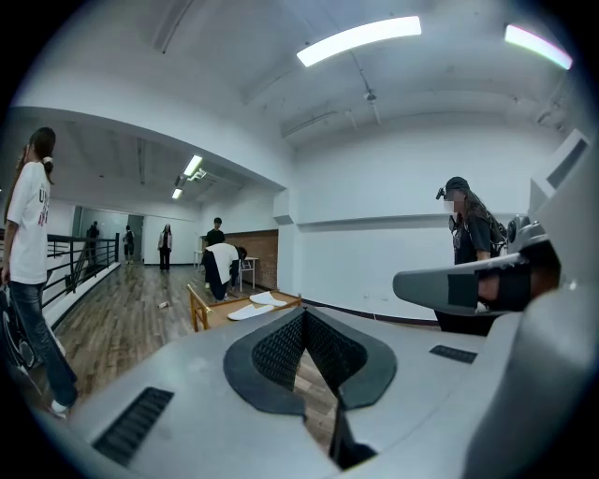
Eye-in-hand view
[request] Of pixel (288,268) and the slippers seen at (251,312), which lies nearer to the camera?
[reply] The slippers seen at (251,312) is in front.
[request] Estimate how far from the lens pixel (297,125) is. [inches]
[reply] Its depth is about 83.3in.
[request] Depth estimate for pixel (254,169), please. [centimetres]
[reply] About 189.2cm.
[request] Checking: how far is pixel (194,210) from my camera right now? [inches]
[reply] The camera is 204.0in from pixel (194,210).
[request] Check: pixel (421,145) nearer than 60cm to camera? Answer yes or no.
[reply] no
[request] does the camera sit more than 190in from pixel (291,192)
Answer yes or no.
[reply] no
